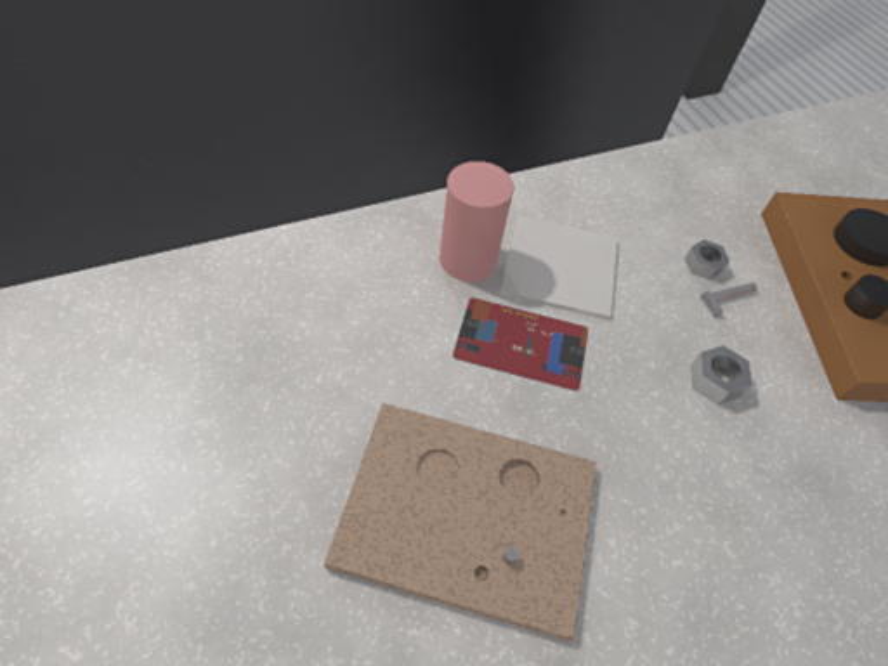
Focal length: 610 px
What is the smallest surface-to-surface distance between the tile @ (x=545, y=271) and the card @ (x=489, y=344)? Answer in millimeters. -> 9mm
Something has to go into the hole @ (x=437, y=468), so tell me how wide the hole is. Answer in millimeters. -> 24mm
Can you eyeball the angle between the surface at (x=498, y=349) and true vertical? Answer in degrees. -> 90 deg
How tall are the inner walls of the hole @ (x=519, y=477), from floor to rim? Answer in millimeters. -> 5mm
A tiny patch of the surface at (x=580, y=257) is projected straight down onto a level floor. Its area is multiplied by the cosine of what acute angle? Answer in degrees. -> 0 deg
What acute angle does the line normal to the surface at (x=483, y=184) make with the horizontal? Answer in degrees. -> 90 deg
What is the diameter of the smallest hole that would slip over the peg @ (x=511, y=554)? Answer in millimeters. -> 7mm
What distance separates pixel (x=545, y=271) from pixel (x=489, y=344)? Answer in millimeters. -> 78mm
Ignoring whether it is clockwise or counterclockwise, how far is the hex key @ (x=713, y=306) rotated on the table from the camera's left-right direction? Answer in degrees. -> 19 deg
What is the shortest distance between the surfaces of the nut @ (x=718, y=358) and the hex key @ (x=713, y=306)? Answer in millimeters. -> 36mm
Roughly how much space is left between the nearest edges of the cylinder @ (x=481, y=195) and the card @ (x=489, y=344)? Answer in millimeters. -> 15mm
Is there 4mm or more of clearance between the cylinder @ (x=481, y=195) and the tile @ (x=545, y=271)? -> yep
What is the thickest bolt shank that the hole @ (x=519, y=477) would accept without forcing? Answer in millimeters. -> 24mm
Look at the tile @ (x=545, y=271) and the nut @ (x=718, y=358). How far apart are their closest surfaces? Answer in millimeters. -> 62mm
